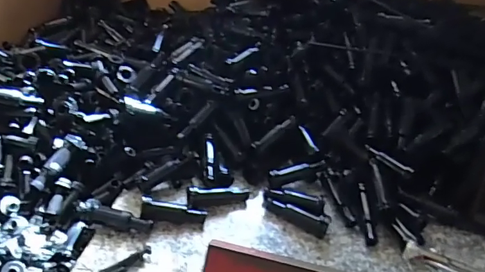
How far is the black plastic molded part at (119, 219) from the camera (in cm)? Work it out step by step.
Opposite edges: (77, 209), (152, 228)
True size ≈ 7.3 cm
Apparent size = √((152 − 77)² + (228 − 209)²) = 77 px
Focal length ≈ 450 px
Depth = focal length × true size / apparent size = 450 × 7.3 / 77 = 42.7 cm
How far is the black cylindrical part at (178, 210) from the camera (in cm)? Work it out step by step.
Opposite edges: (141, 206), (205, 220)
True size ≈ 6.5 cm
Apparent size = √((205 − 141)² + (220 − 206)²) = 66 px
Depth = focal length × true size / apparent size = 450 × 6.5 / 66 = 44.3 cm
